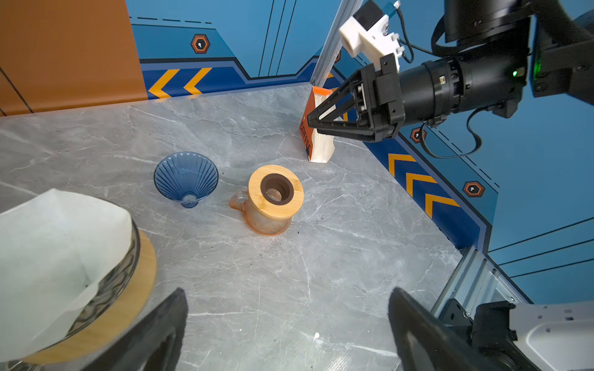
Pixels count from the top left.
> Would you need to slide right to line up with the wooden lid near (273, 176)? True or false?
False.
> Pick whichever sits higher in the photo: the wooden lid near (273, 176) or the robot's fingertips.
The wooden lid near (273, 176).
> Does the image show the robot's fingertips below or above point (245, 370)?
Above.
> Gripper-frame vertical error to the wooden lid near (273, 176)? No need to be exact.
Down by 3 inches.
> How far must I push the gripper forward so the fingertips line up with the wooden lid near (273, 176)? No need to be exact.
About 11 inches.
